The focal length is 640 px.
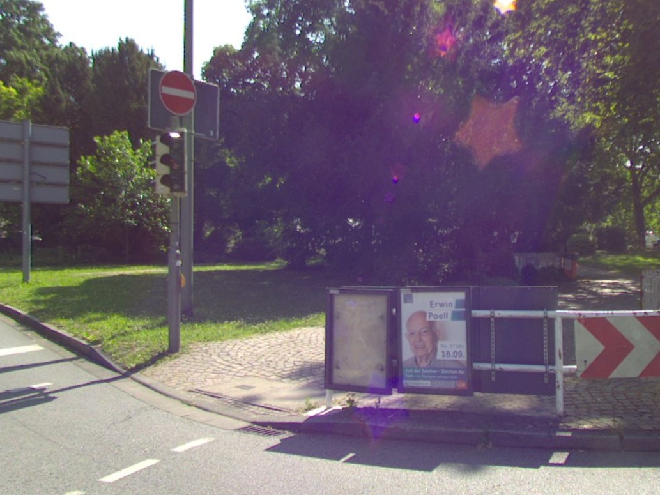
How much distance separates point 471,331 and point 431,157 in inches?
529

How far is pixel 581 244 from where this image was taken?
3587cm

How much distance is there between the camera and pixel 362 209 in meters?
17.0

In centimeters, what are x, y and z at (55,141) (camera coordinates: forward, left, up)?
(2025, 848, 321)

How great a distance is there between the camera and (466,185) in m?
16.5

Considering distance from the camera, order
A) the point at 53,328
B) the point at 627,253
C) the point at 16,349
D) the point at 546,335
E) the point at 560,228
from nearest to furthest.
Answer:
the point at 546,335 → the point at 16,349 → the point at 53,328 → the point at 560,228 → the point at 627,253

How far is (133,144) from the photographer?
34.6m

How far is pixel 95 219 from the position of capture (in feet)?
96.0

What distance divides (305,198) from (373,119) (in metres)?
3.38

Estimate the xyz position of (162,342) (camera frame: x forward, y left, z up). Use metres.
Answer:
(9.51, 2.44, -1.35)

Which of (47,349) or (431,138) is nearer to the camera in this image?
(47,349)

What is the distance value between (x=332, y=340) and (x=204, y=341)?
6.20ft

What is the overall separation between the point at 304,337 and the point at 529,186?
1126cm

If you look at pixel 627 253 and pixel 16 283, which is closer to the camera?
pixel 16 283

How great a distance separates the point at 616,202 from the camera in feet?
66.7

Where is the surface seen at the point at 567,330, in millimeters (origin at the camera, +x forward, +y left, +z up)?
(5268, -2000, -680)

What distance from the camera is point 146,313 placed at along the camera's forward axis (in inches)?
524

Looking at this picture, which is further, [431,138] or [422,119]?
[431,138]

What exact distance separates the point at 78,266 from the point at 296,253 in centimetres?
1066

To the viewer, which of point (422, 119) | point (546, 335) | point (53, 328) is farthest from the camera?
point (422, 119)

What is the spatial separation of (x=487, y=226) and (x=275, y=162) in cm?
701

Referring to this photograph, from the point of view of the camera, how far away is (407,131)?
16461 millimetres

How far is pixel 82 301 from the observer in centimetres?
1530
